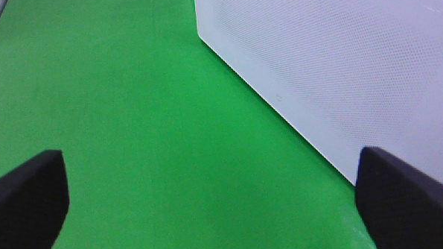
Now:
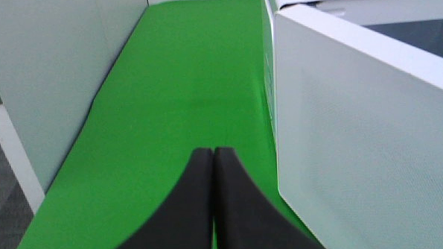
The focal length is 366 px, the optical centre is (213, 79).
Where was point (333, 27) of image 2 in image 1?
out of view
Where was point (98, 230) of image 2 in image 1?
[39, 77]
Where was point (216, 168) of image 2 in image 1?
on the gripper
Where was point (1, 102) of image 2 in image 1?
out of view
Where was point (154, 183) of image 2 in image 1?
[87, 38]
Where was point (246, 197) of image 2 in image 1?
on the gripper
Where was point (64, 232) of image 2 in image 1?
[6, 80]
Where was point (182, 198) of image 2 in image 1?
on the gripper
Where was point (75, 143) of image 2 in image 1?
[4, 9]
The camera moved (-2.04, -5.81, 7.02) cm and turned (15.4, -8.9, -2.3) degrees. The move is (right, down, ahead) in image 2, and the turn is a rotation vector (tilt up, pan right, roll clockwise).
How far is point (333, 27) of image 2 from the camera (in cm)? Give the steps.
In image 1: out of view, so can't triangulate
Depth by eye ≈ 26.7 cm
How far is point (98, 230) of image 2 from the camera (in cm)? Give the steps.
In image 1: (39, 77)
Lens distortion: small
With the camera's turn undone = (39, 77) rotated by (-15.4, 8.9, 2.3) degrees = (99, 169)
Disparity in y = 169 - 230 = -61 px
Pixels from centre = 169 - 79 = 90 px
Depth = (focal length * move down - pixels from centre * move ahead) / disparity = (366 * (-5.81) - 90 * 7.02) / (-61) = (-2126.46 - 631.8) / (-61) = -2758.26 / (-61) = 45.2 cm
